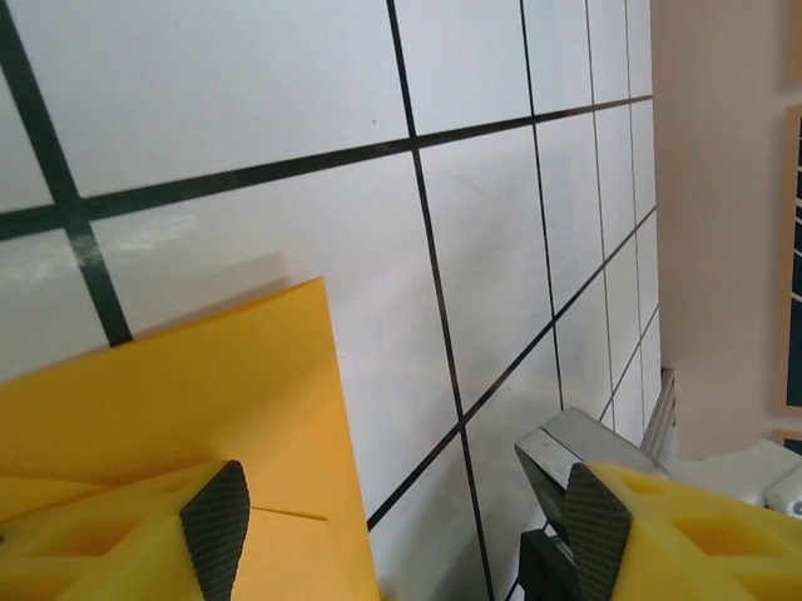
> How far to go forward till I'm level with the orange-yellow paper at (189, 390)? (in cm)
Projected onto the approach axis, the distance from the fingertips to the orange-yellow paper at (189, 390) comes to 0.8 cm.
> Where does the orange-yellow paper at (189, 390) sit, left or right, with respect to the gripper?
The side of the gripper that the orange-yellow paper at (189, 390) is on is the left.
